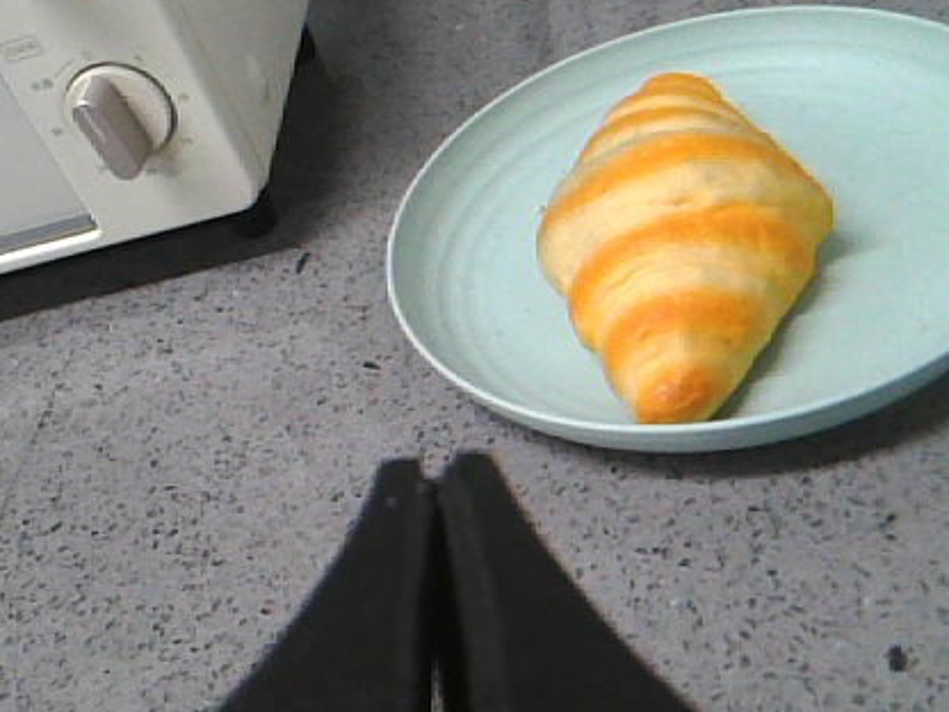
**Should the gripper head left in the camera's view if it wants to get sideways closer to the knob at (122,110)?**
Yes.

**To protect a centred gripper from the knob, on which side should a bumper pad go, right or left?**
Left.

